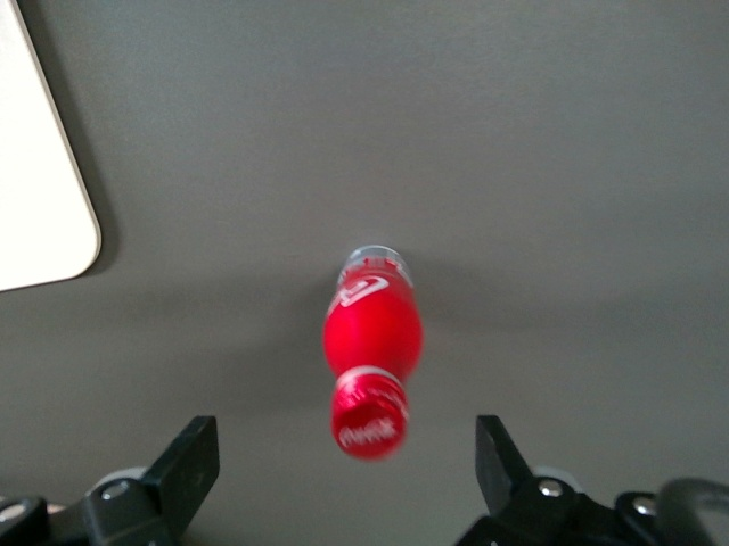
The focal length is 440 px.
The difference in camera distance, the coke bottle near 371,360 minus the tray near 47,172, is -12 cm.
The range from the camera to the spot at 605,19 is 27 cm.
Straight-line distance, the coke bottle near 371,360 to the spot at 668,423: 31 cm.
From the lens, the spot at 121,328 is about 33 cm away.
